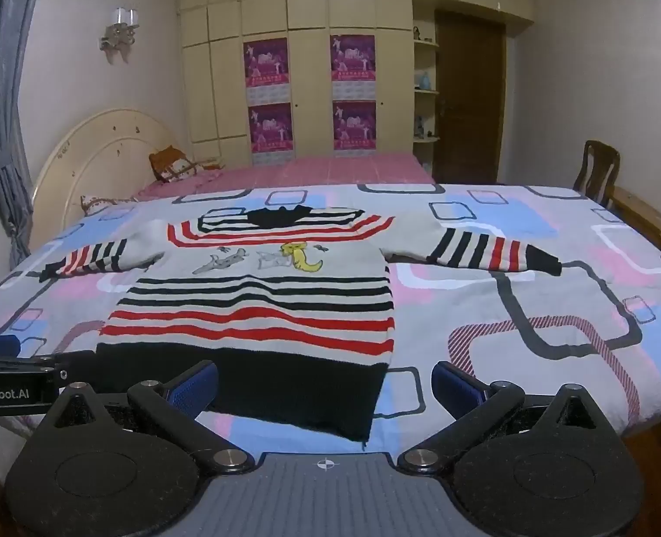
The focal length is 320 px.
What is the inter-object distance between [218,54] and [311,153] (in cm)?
133.6

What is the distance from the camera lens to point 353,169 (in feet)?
6.70

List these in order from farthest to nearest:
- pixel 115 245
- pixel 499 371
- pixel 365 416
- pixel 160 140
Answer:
pixel 160 140 > pixel 115 245 > pixel 499 371 > pixel 365 416

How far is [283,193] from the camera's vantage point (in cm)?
92.0

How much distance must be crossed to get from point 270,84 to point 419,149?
5.370 feet

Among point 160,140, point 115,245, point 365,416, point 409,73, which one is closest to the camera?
point 365,416

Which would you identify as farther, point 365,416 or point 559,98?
point 559,98

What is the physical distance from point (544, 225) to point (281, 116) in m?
2.60

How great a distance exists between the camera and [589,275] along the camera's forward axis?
495 millimetres

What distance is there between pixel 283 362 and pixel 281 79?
2.87 m

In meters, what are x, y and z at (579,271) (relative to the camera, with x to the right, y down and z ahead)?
(0.492, -0.002, 0.507)

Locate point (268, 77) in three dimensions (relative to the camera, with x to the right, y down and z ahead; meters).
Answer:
(-0.544, -1.725, 2.532)

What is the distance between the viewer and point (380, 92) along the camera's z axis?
2633 millimetres

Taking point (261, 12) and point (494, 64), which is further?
point (494, 64)

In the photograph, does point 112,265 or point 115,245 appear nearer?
point 112,265

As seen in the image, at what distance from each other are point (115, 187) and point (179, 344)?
1771mm

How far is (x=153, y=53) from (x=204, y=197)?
2.04 m

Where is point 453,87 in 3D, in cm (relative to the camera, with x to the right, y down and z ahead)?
(131.8, -197.4, 295.4)

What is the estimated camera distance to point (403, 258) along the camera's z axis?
1.870ft

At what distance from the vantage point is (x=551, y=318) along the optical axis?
15.86 inches

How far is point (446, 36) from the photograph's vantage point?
2.65m

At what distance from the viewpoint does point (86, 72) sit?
4.069 feet

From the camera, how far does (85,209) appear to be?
1341mm
